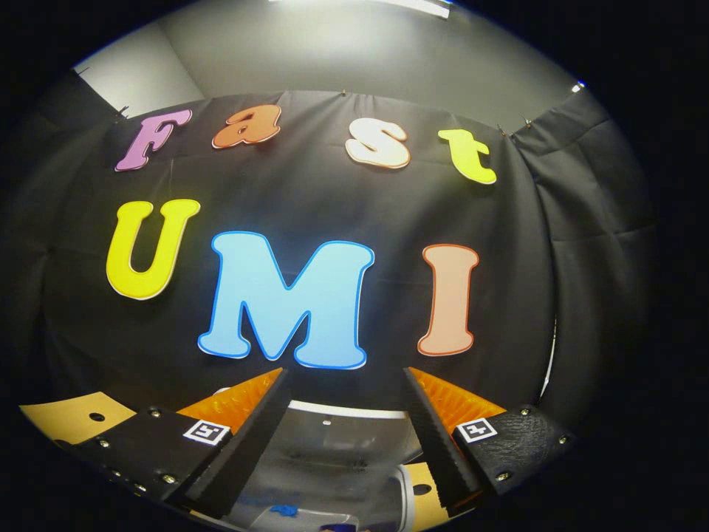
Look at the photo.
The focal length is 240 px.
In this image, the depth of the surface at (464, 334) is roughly 19 inches.
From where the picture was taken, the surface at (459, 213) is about 22 inches away.
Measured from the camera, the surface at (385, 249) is 20 inches away.
